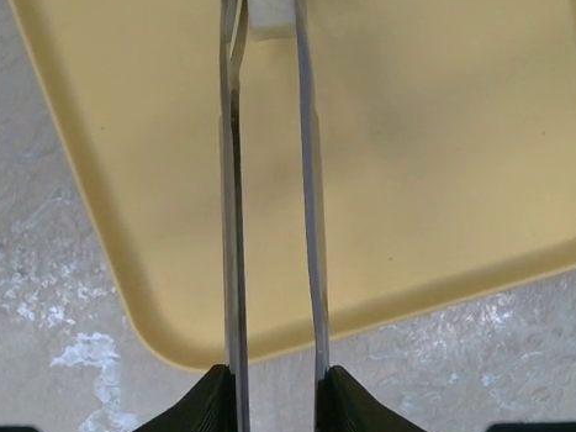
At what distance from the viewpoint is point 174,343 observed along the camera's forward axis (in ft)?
0.792

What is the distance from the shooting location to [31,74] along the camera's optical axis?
23.4 cm

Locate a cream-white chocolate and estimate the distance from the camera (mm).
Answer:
[270,4], 210 mm

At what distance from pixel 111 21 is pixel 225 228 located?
99mm

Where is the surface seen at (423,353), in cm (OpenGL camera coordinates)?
(6.2, -6.3, -24.1)

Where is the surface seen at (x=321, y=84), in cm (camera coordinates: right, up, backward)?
(1.4, 5.5, -22.7)

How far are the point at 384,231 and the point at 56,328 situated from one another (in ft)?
0.520

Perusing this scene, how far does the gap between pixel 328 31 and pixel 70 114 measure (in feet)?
0.376

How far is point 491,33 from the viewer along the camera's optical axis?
22.1 cm

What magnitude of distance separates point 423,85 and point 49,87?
15.6 centimetres

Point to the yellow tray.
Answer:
(447, 183)

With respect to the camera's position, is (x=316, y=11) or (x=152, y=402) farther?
(x=152, y=402)

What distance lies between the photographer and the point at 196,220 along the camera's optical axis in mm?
237

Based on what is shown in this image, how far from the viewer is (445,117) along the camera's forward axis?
226 millimetres

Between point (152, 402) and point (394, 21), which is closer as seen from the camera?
point (394, 21)

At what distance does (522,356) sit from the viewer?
23.9cm

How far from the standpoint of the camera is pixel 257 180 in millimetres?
233

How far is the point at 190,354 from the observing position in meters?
0.242
